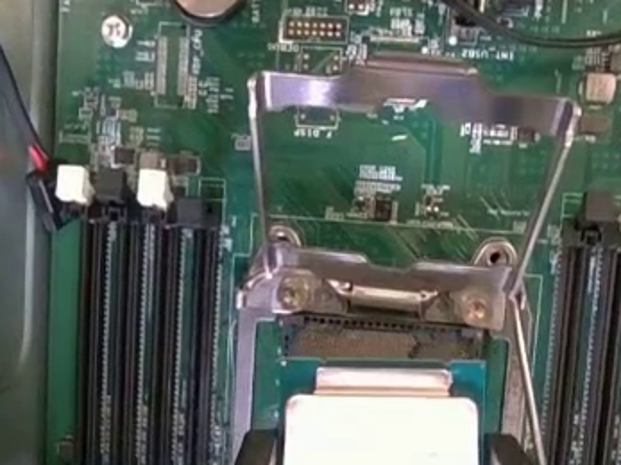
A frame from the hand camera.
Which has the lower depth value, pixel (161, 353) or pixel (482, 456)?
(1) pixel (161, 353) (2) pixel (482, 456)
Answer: (2)
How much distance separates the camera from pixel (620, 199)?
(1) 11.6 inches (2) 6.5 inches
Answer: (2)
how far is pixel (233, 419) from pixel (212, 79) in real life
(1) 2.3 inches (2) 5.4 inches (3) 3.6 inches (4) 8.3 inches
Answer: (3)
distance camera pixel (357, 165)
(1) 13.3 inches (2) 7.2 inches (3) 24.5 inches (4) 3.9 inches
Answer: (2)
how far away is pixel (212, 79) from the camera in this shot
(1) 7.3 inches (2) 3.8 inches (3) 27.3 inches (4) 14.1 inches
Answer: (1)
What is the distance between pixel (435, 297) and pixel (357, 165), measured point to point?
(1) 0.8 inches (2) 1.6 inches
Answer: (2)
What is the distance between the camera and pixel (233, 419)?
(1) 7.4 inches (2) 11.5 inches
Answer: (1)
